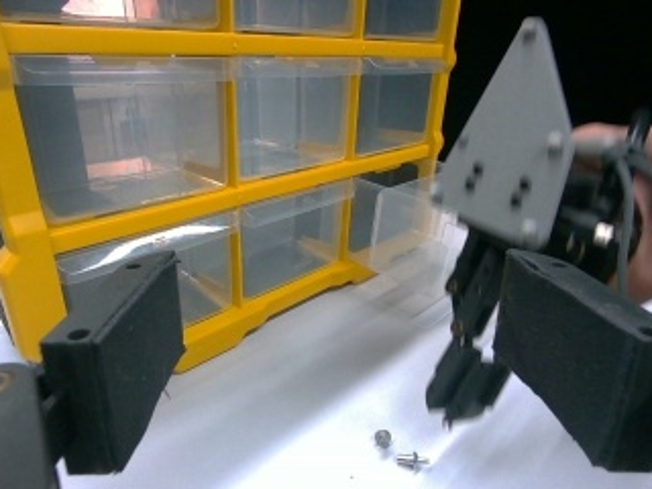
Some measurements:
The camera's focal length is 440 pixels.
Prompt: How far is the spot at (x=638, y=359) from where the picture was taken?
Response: 6.7 cm

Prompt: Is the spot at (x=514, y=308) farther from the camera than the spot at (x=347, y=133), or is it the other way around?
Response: The spot at (x=347, y=133)

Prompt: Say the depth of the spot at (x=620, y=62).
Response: 53.2 cm

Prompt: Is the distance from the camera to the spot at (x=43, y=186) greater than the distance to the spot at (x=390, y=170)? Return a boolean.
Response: False

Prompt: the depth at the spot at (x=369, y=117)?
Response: 38.5 cm

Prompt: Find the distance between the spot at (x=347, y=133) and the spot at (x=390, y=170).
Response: 6.7 cm

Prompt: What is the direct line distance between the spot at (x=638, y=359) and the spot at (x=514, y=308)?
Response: 3.0 cm

